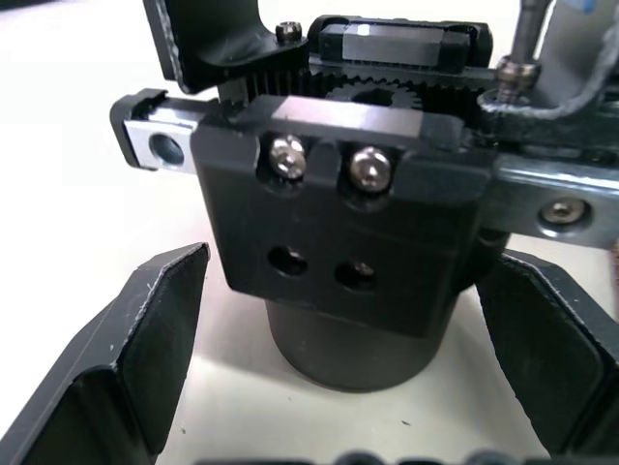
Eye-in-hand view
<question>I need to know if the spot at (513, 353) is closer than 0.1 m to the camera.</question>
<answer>Yes.</answer>
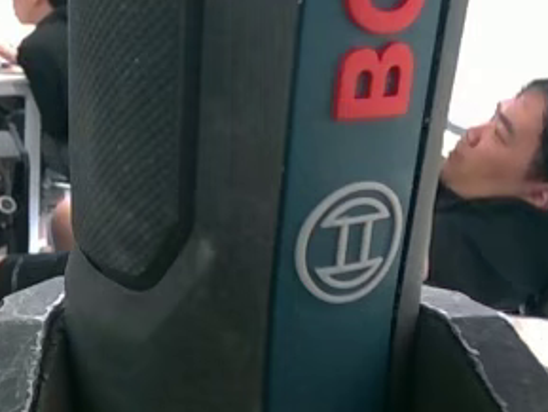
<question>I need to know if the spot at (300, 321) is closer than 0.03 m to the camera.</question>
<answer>No.</answer>
